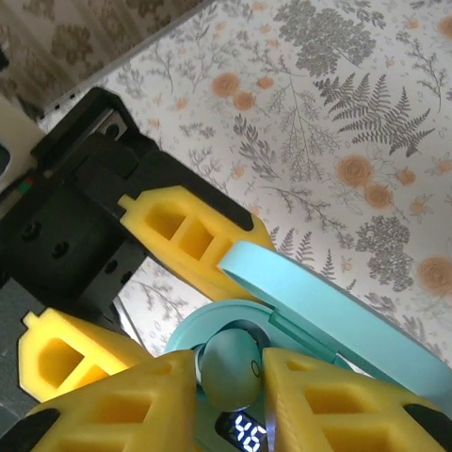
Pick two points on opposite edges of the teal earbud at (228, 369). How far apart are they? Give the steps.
True span ~ 1.9 cm
Opposite edges: (227, 330), (230, 412)
Apparent span = sqrt((230 - 227)**2 + (412 - 330)**2) = 82 px
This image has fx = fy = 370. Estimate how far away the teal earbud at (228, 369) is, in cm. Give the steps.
Depth = focal length * true span / apparent span = 370 * 1.9 / 82 = 8.6 cm
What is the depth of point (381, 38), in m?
0.486
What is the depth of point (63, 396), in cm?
6.8
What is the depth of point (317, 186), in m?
0.441
